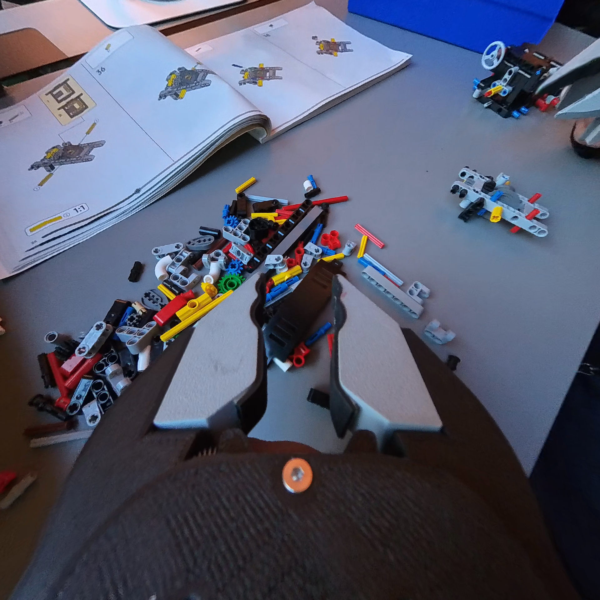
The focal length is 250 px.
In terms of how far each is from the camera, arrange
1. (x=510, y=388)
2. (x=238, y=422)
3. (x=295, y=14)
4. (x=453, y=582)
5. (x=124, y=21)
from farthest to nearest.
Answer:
(x=295, y=14), (x=124, y=21), (x=510, y=388), (x=238, y=422), (x=453, y=582)

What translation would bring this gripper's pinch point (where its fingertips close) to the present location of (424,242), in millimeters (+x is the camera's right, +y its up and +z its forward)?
(112, 37, 74)

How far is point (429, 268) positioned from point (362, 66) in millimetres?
307

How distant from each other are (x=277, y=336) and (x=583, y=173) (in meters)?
0.386

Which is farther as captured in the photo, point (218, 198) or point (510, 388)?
point (218, 198)

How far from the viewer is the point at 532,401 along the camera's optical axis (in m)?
0.175

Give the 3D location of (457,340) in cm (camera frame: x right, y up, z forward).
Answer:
(11.8, -3.0, 19.0)

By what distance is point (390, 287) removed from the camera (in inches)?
7.70

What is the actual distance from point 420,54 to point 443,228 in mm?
324

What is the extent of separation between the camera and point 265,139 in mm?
262

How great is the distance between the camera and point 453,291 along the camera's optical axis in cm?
20.7

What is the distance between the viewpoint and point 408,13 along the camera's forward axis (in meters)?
0.378

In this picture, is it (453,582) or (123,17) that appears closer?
(453,582)

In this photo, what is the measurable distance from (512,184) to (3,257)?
1.510ft

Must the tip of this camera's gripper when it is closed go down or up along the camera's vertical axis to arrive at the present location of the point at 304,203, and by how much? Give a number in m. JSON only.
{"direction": "up", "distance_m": 0.069}

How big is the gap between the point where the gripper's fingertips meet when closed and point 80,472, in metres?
0.121

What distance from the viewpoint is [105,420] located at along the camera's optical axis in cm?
6.4

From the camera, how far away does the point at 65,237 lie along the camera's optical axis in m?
0.199

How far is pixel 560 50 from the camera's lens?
1.317 ft

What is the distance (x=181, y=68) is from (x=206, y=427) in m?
0.344

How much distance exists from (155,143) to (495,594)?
0.318 metres

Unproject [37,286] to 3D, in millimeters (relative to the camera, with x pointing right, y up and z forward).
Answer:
(-191, 10, 184)

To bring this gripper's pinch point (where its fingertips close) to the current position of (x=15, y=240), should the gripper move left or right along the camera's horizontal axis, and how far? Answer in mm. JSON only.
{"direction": "left", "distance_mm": 220}

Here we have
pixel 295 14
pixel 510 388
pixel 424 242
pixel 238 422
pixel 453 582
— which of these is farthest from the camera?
pixel 295 14

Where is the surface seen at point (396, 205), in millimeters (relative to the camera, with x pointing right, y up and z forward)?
(92, 91, 242)

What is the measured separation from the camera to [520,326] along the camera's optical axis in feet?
0.649

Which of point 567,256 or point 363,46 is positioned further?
point 363,46
